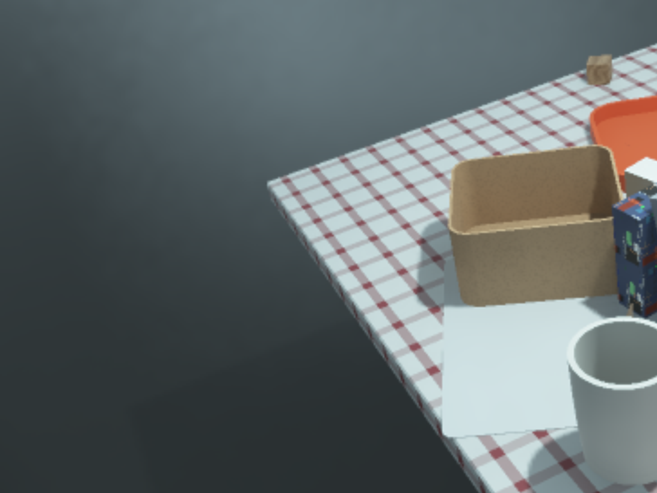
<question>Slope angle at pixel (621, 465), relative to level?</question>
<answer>roughly 86°</answer>
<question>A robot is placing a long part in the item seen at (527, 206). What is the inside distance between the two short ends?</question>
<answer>roughly 6.4 inches</answer>
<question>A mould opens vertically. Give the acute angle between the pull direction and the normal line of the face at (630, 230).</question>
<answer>roughly 90°</answer>
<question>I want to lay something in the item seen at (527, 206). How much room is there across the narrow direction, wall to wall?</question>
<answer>roughly 5.6 inches</answer>
